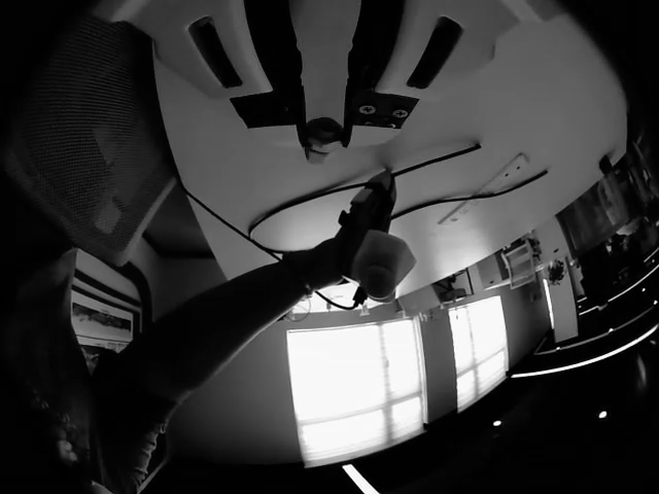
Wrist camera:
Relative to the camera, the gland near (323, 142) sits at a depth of 0.115 m.
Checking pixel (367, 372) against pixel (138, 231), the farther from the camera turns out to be pixel (367, 372).
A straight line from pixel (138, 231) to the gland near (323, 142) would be 0.290 m long.
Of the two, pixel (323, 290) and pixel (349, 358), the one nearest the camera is pixel (323, 290).
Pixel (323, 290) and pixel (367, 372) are 1.854 m apart.
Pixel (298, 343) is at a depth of 2.230 m.
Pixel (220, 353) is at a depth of 0.199 m.
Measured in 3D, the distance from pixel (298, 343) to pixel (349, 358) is 0.647 m.
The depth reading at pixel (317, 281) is 0.260 m.
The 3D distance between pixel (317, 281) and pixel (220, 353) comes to 0.144 m.
